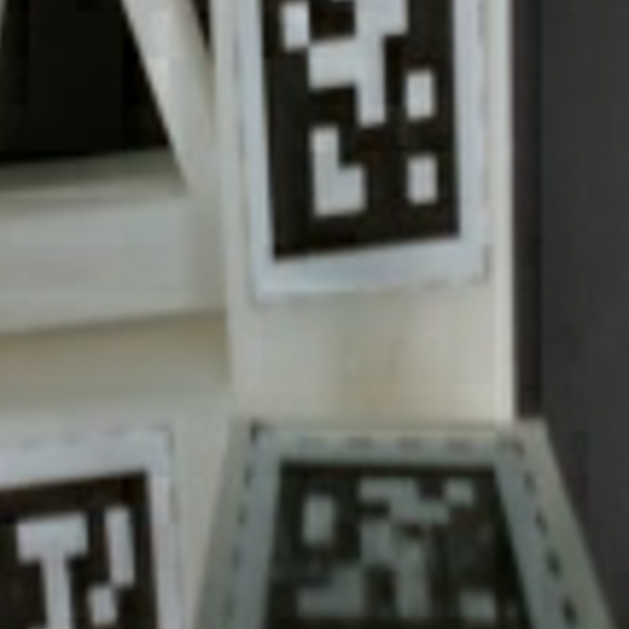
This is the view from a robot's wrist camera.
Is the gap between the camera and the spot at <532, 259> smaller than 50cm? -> yes
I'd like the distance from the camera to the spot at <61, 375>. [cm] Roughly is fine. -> Approximately 11cm.
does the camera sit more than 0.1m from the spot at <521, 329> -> yes
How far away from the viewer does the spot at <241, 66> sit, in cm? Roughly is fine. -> I'd say 10cm.
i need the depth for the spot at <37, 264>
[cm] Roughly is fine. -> I'd estimate 11cm.
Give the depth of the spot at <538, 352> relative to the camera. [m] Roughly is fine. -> Approximately 0.20m.
